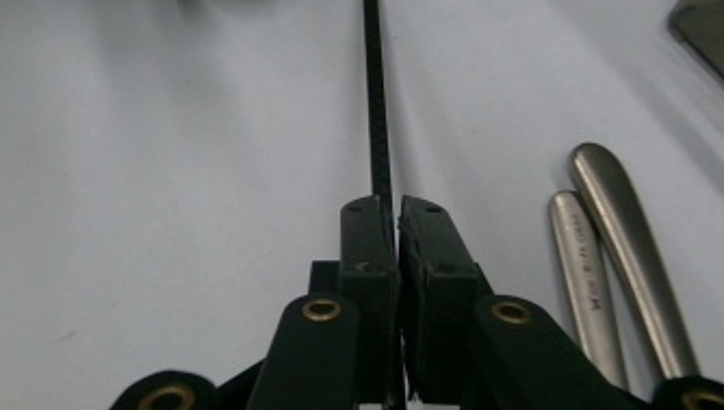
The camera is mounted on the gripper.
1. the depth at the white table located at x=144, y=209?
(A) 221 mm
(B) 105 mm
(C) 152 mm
C
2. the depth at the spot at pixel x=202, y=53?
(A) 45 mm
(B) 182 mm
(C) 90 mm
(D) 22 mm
B
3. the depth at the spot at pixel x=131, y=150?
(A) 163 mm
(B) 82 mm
A
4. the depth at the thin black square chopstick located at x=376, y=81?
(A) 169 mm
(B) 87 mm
A
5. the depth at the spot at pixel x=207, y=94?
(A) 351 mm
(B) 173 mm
B
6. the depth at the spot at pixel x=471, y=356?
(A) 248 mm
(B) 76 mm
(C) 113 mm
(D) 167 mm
B
